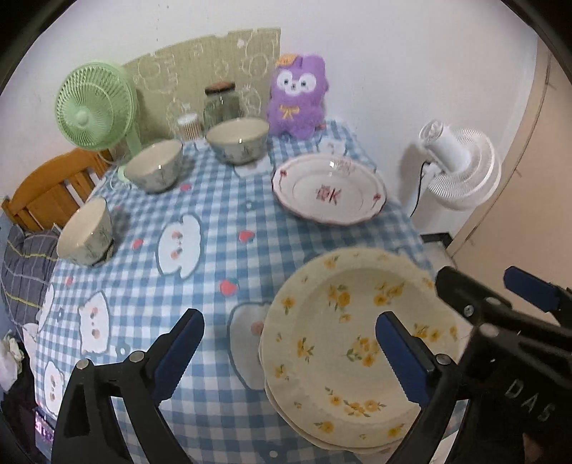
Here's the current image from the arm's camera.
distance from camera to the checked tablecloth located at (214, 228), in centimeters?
It's about 31.3 cm away.

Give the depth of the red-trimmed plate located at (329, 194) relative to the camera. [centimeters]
It's 34.7 cm away.

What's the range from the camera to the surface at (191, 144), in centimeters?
Estimated at 47.4 cm.

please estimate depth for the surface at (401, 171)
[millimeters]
Maybe 729 mm.

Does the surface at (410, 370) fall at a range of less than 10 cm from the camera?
Yes.

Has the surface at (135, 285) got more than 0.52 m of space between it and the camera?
No.

